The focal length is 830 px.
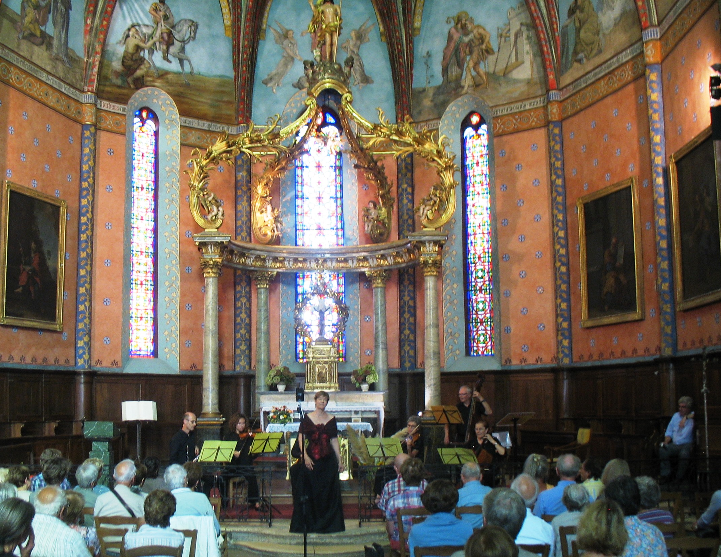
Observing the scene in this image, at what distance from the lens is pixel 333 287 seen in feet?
70.0

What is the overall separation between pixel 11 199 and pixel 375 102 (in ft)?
32.2

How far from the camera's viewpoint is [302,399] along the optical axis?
10.8m

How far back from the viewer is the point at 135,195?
1992cm

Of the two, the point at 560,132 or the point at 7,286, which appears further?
the point at 560,132

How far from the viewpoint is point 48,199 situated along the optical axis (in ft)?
56.7

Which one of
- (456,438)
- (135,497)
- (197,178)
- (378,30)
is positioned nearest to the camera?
(135,497)

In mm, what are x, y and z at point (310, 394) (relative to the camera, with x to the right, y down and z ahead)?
(-1149, 2646, 18859)

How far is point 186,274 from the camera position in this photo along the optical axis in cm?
2016

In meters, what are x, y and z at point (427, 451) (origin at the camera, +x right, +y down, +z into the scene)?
(1.44, 3.70, 17.69)

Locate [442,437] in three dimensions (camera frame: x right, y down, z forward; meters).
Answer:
(1.80, 3.49, 18.20)

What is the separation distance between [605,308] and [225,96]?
1087cm

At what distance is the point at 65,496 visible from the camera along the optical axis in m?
6.43

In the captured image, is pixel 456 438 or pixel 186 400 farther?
pixel 186 400

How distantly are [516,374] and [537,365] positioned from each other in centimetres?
56

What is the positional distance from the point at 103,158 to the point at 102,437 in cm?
696

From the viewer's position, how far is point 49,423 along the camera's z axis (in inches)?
656

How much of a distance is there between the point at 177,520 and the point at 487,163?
15.4m

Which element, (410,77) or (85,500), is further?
(410,77)

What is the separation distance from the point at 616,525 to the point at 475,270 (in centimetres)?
1616

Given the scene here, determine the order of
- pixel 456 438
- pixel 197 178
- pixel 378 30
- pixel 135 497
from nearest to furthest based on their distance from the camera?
pixel 135 497 < pixel 456 438 < pixel 197 178 < pixel 378 30

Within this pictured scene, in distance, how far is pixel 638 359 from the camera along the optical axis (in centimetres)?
1631

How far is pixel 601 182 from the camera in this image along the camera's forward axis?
58.1ft
